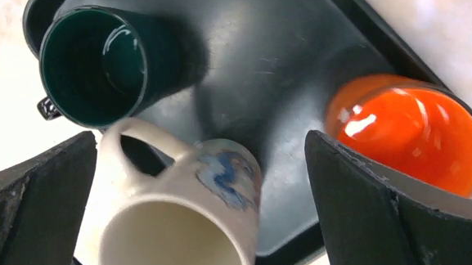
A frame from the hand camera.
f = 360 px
[request] Quick question: the dark green mug @ (109, 60) or the cream mug @ (179, 232), which is farther from the gripper's fingertips? Format: JSON
[reply] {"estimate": "dark green mug"}
[request] Picture-wise, does getting the orange cup @ (396, 116) to the cream mug @ (179, 232) require moving it down or up? Format: JSON
[reply] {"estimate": "down"}
[request] On the image's horizontal axis, does the orange cup @ (396, 116) fall left or right of the cream mug @ (179, 232)? Format: JSON
[reply] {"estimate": "right"}
[request] Does 120 millimeters of forward motion undershoot the orange cup @ (396, 116), in terms of where the gripper's fingertips end up? Format: JSON
[reply] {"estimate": false}
